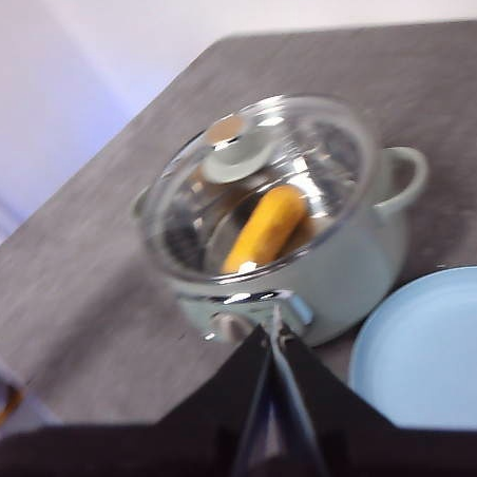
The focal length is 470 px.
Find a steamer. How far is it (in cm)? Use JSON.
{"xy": [281, 233], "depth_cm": 47.9}
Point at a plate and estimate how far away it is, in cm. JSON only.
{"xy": [476, 355], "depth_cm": 39.1}
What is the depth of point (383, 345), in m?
0.426
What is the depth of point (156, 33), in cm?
118.1
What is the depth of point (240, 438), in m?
0.077
